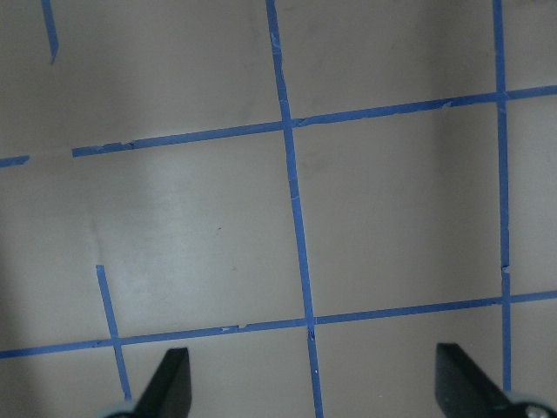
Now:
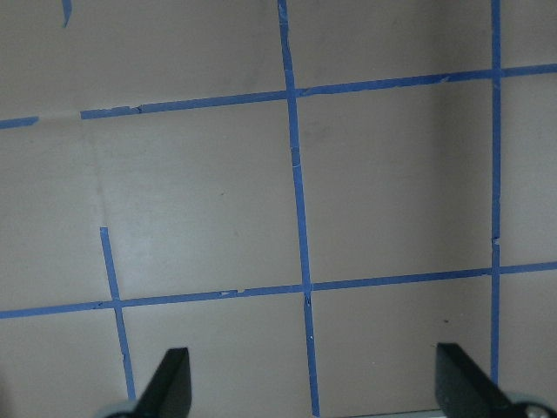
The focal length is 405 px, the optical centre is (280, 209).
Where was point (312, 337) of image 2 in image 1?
[316, 371]
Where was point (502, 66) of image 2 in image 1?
[507, 89]
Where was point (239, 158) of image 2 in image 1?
[236, 192]
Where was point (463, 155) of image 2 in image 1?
[468, 182]
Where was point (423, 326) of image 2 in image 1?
[432, 358]
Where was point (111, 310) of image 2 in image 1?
[111, 348]
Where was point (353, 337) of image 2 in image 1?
[360, 370]
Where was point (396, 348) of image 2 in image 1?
[404, 381]
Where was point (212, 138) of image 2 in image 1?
[207, 172]
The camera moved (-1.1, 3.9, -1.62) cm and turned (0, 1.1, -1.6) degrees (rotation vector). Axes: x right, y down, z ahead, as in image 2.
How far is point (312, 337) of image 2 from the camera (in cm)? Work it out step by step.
Same point in image 1: (316, 371)
Lens distortion: small
With the camera's turn undone = (316, 371) rotated by (0, -1.1, 1.6) degrees = (304, 372)
Parallax in y = 372 - 337 = 35 px
Pixels from centre = 372 - 209 = 163 px
Depth = (focal length * move down - pixels from centre * move ahead) / parallax = (405 * 3.9 - 163 * (-1.62)) / 35 = (1579.5 - (-264.06)) / 35 = 1843.56 / 35 = 52.7 cm
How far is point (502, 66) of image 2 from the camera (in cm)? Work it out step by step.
Same point in image 1: (507, 89)
Lens distortion: small
With the camera's turn undone = (507, 89) rotated by (0, -1.1, 1.6) degrees = (500, 96)
Parallax in y = 96 - 66 = 30 px
Pixels from centre = 96 - 209 = -113 px
Depth = (focal length * move down - pixels from centre * move ahead) / parallax = (405 * 3.9 - (-113) * (-1.62)) / 30 = (1579.5 - 183.06) / 30 = 1396.44 / 30 = 46.5 cm
